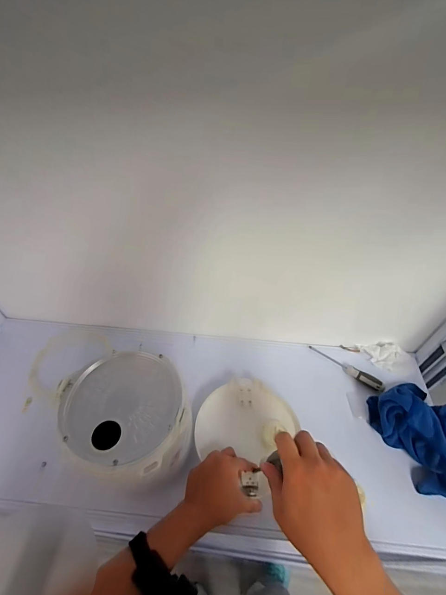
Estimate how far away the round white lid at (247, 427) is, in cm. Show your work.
Edge pixels: (194, 427), (300, 427)
Physical size across the line of sight ≈ 21.3 cm
Size in the image = 300 - 194 = 106 px
Focal length ≈ 290 px
Depth = focal length * physical size / size in the image = 290 * 21.3 / 106 = 58.3 cm
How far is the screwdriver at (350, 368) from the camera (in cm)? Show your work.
Edge pixels: (308, 346), (384, 389)
Physical size across the line of sight ≈ 21.4 cm
Size in the image = sqrt((384 - 308)^2 + (389 - 346)^2) = 87 px
Depth = focal length * physical size / size in the image = 290 * 21.4 / 87 = 71.3 cm
